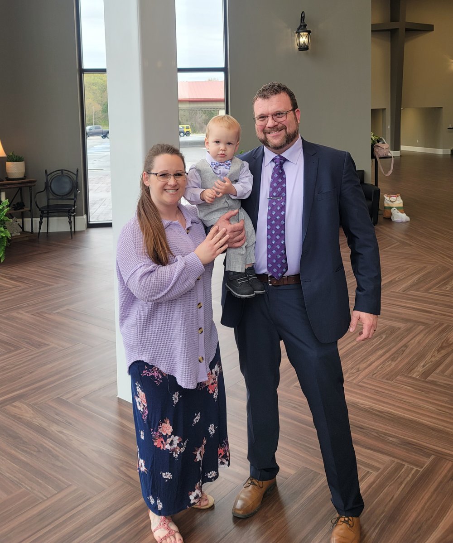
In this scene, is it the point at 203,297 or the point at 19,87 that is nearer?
the point at 203,297

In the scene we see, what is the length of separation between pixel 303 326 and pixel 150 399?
0.64 metres

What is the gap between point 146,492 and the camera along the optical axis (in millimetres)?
2283

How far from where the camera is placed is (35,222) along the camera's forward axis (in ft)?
30.5

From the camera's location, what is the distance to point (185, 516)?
2500 millimetres

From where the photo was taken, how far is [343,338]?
14.8 feet

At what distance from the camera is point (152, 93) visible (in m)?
3.19

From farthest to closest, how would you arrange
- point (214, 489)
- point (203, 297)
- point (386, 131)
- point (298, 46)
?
point (386, 131), point (298, 46), point (214, 489), point (203, 297)

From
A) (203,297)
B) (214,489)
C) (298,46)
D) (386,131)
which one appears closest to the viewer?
(203,297)

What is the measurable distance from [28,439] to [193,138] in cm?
738

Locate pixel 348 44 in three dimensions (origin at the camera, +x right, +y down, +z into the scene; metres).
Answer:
(1.89, -3.51, 9.04)

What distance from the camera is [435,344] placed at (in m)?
4.30

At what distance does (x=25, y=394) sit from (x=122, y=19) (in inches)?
90.4

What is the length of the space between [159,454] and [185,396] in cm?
24

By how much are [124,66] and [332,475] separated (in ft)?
7.58

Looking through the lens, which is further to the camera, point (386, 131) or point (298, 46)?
point (386, 131)

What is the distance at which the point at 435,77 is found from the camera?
20.4m

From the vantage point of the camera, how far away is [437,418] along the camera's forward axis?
10.7 feet

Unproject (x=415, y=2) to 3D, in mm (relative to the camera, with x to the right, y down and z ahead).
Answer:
(6288, -8946, 19453)

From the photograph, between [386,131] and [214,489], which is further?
[386,131]

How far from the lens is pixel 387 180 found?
13.7 meters

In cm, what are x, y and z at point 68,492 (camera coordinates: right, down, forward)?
(-73, 101, 268)

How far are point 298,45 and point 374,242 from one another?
743cm
